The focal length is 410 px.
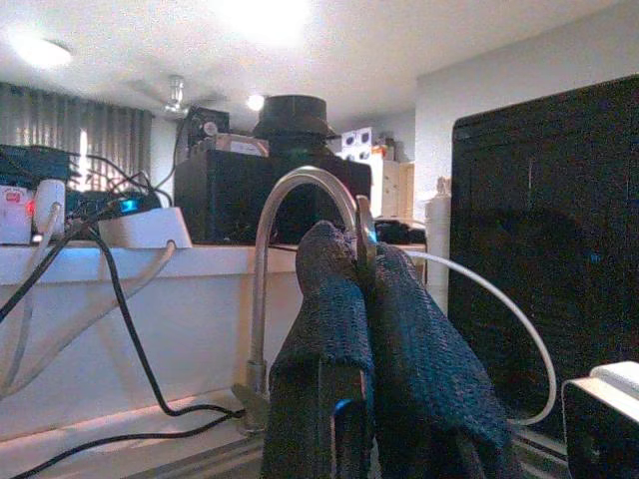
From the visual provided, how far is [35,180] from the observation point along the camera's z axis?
0.43 metres

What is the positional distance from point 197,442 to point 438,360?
0.51 m

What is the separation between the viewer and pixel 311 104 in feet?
2.53

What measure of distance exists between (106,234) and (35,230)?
7.0cm

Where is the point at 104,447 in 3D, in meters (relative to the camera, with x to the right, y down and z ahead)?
(-0.243, 0.229, 0.445)

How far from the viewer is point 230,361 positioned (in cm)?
54.1

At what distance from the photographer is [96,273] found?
417 mm

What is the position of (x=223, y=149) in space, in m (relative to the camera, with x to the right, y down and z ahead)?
(-0.156, -0.143, 0.625)

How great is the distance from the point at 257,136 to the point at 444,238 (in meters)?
0.38

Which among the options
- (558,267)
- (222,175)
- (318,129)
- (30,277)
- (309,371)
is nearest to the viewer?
(309,371)

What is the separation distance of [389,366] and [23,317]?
0.43 metres

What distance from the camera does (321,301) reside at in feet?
0.23

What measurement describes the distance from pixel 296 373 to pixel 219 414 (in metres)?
0.52

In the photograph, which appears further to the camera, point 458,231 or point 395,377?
point 458,231

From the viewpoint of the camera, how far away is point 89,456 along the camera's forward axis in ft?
1.43

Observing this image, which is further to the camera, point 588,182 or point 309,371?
point 588,182

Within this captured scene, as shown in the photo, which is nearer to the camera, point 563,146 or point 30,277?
point 30,277

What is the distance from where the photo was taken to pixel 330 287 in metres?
0.07

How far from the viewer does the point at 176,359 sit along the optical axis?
49.5cm

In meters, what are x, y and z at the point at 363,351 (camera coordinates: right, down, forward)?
(0.006, 0.017, 0.061)

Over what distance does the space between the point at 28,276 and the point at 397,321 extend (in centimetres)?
42.8

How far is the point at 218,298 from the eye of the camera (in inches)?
20.60

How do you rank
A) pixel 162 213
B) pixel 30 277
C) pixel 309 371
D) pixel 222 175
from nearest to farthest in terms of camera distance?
pixel 309 371
pixel 30 277
pixel 162 213
pixel 222 175
